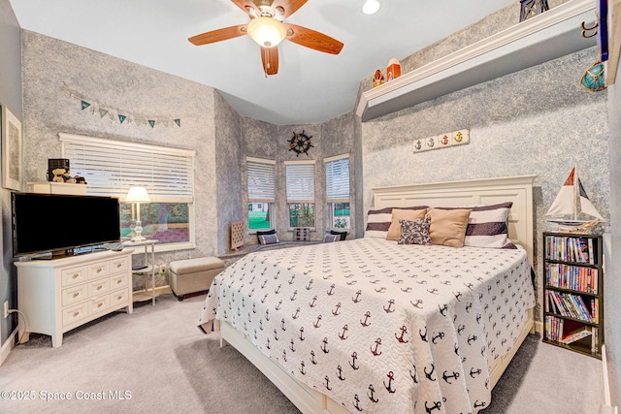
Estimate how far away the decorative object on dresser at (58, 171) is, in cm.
246.7
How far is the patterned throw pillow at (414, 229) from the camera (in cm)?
246.5
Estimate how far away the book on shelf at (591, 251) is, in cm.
183.9
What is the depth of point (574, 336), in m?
1.943
